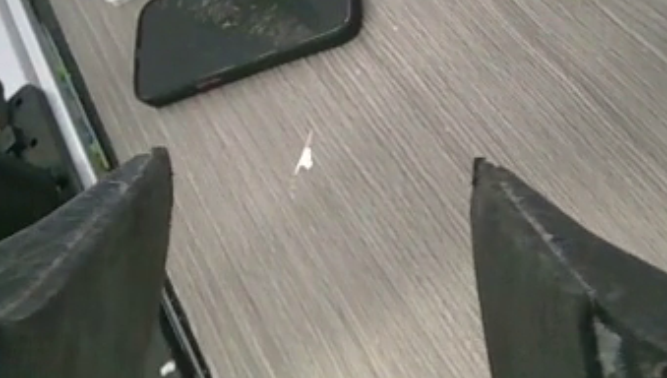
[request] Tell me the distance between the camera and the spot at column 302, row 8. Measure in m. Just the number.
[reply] 0.467
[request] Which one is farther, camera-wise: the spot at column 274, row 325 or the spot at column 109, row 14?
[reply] spot at column 109, row 14
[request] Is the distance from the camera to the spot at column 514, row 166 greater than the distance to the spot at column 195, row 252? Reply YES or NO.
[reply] NO.
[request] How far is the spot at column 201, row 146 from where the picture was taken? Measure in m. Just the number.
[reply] 0.487
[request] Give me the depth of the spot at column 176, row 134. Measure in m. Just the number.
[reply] 0.501
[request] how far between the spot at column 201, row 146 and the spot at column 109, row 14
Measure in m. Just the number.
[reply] 0.142
